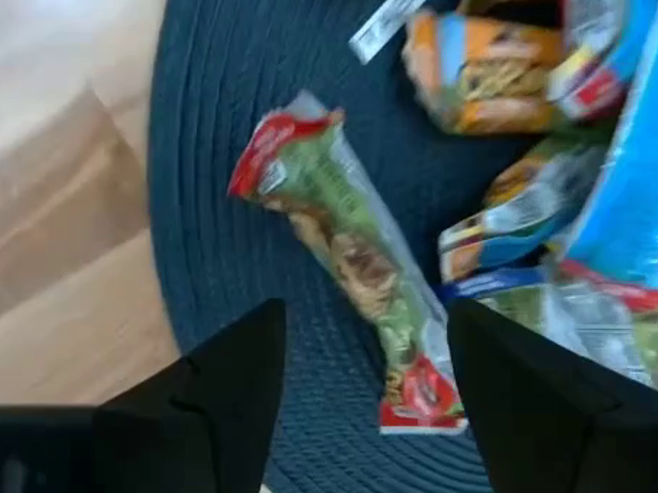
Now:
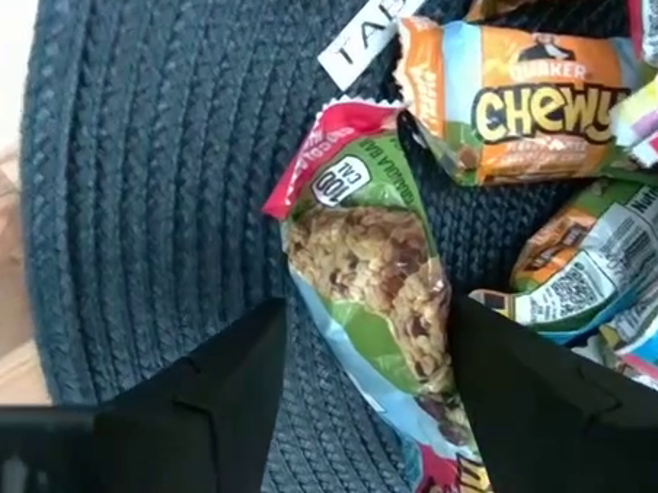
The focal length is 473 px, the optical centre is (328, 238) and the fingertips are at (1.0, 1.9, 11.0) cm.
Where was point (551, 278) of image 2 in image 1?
[511, 199]
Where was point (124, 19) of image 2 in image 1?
[223, 6]
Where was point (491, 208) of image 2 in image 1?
[473, 154]
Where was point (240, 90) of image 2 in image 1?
[298, 58]
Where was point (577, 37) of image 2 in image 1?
[533, 26]
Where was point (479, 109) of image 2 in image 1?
[462, 77]
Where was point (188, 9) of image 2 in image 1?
[265, 0]
